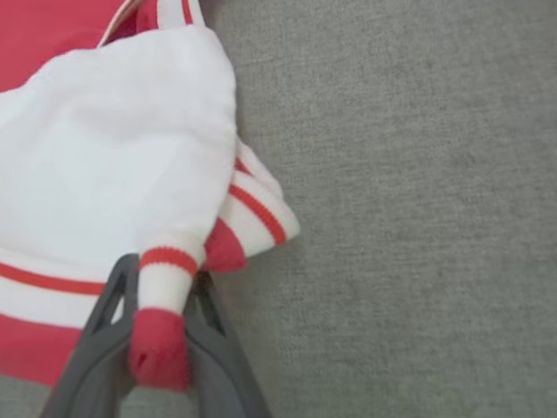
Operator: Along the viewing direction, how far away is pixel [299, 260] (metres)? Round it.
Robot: About 0.15 metres from the camera.
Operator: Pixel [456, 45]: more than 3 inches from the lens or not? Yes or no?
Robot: Yes.
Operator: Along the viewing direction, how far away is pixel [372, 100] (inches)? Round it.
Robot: Roughly 7 inches from the viewpoint.
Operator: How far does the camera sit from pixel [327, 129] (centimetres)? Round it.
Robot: About 17 centimetres from the camera.
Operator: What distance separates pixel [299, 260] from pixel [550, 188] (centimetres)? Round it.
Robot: I'd say 7 centimetres.
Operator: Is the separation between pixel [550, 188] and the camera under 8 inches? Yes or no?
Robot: Yes.
